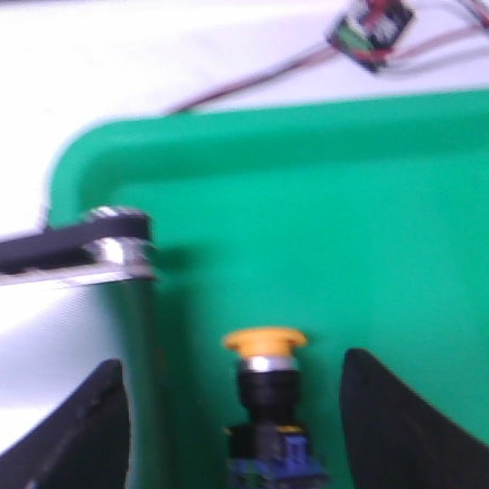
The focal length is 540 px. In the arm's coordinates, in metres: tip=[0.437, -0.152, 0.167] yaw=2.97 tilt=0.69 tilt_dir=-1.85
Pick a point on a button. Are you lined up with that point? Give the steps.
Button: pixel (266, 420)
Where the gripper would land if lowered vertically: (214, 415)
Offset right in the picture ≈ 0.022 m
Offset up in the picture ≈ -0.003 m
Picture right, in the arm's axes = (cos(yaw), sin(yaw)) = (cos(2.97), sin(2.97)) = (-0.985, 0.171)
Picture up, in the arm's axes = (-sin(yaw), cos(yaw)) = (-0.171, -0.985)
Move = offset right · picture right + offset up · picture up = 0.022 · (-0.985, 0.171) + (-0.003) · (-0.171, -0.985) = (-0.021, 0.007) m
New position = tip + move = (0.437, -0.152) + (-0.021, 0.007) = (0.416, -0.145) m
Distance to move = √((-0.021)² + 0.007²) = 0.022 m
Lined up (within 0.02 m)? 0.022 ≥ 0.02, so no
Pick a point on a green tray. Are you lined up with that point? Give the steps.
Green tray: pixel (430, 251)
Where the gripper would land if lowered vertically: (214, 415)
Offset right in the picture ≈ 0.117 m
Offset up in the picture ≈ 0.082 m
Picture right, in the arm's axes = (cos(yaw), sin(yaw)) = (cos(2.97), sin(2.97)) = (-0.985, 0.171)
Picture up, in the arm's axes = (-sin(yaw), cos(yaw)) = (-0.171, -0.985)
Move = offset right · picture right + offset up · picture up = 0.117 · (-0.985, 0.171) + 0.082 · (-0.171, -0.985) = (-0.129, -0.061) m
New position = tip + move = (0.437, -0.152) + (-0.129, -0.061) = (0.308, -0.213) m
Distance to move = √((-0.129)² + (-0.061)²) = 0.143 m
Lined up (within 0.02 m)? 0.143 ≥ 0.02, so no
